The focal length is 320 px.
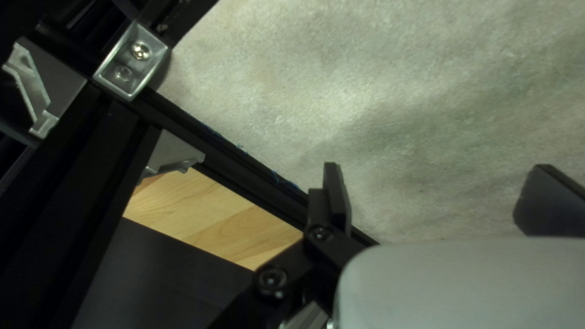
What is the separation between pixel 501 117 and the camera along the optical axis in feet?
0.607

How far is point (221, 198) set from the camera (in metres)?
0.268

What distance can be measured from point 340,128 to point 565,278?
139 mm

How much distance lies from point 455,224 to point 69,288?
275mm

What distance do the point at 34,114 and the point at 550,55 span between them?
23.8 centimetres

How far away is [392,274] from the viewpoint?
0.240ft

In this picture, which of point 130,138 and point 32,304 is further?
point 130,138

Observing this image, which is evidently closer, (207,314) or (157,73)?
(157,73)

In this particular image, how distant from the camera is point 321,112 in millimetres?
188

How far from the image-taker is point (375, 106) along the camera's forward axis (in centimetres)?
18.3

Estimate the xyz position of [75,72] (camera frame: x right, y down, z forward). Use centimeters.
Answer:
(-10.0, -4.3, 14.9)

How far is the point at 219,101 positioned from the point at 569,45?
0.568 ft

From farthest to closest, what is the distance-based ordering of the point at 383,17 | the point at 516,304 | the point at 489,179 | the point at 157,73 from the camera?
the point at 489,179, the point at 157,73, the point at 383,17, the point at 516,304

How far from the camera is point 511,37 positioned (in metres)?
0.148

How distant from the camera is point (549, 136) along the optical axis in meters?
0.195

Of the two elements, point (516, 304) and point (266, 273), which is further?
point (266, 273)

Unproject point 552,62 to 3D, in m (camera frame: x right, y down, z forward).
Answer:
(0.125, -0.050, 0.157)

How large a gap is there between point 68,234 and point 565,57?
0.754ft

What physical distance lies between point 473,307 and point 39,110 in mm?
175

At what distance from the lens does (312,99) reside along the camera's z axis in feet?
0.594

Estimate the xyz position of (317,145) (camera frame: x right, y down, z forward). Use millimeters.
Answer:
(16, -13, 210)

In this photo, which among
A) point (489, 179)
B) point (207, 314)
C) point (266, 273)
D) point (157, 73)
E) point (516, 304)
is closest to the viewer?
point (516, 304)

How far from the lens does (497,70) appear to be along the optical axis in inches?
6.36
